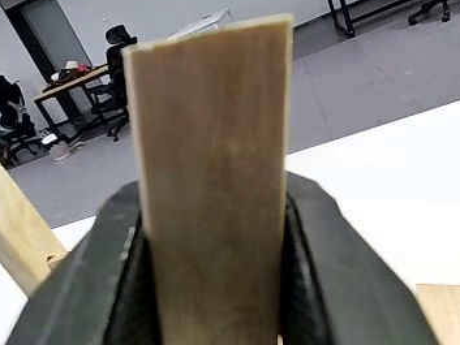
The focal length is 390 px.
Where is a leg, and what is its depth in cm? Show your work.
Pixel: (209, 119)
Endpoints: (142, 216), (284, 216)
Apparent span = 284 - 142 = 142 px
Physical span ≈ 2.4 cm
Depth = focal length × physical span / apparent span = 390 × 2.4 / 142 = 6.6 cm
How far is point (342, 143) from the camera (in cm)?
52.5
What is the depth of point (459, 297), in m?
0.265
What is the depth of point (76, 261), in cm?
6.4
